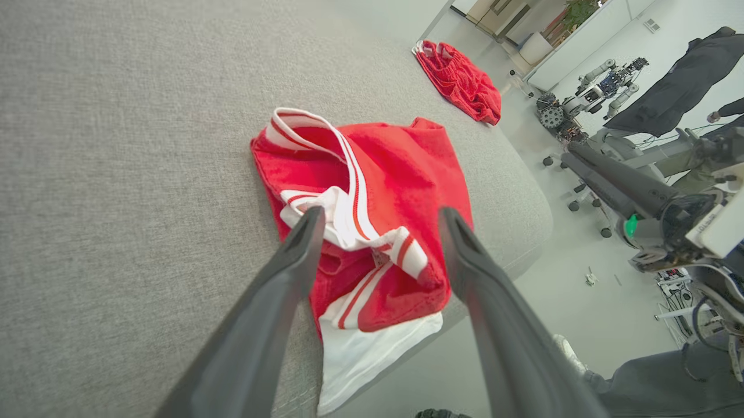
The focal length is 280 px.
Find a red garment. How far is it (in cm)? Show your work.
Pixel: (463, 85)
Edges: (418, 44), (500, 115)
Span in the image = √((500 - 418)² + (115 - 44)²) = 108 px
Real span ≈ 19.5 cm
Depth = focal length · real span / span in the image = 280 · 19.5 / 108 = 50.6 cm
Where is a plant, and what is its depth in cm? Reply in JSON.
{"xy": [574, 15], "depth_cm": 331.3}
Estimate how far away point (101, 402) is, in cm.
11.0
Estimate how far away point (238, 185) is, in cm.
17.4
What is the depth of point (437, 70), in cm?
46.5
